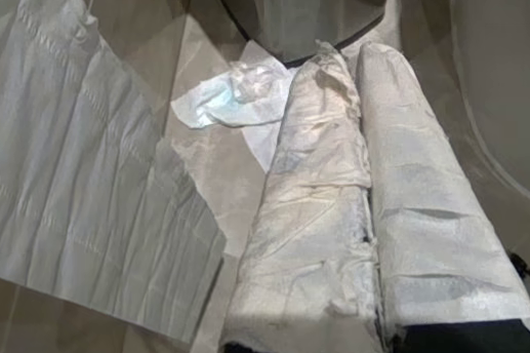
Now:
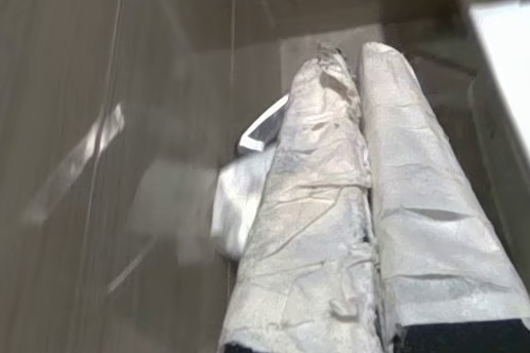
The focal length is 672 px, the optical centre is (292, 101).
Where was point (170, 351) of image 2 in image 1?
out of view
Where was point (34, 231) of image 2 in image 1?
out of view
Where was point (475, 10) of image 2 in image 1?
out of view
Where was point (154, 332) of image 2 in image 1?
out of view
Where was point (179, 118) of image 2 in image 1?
out of view
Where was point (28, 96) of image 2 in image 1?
out of view
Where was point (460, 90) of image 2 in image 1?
out of view
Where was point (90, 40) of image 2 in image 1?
out of view
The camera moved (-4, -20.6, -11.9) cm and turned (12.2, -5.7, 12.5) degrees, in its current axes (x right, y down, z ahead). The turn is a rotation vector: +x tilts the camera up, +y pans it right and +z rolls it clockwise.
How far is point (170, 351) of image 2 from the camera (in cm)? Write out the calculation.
Match in image 1: out of view, so can't triangulate
Depth ≈ 54.2 cm
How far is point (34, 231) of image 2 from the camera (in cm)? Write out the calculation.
Match in image 1: out of view, so can't triangulate
Depth ≈ 36.7 cm
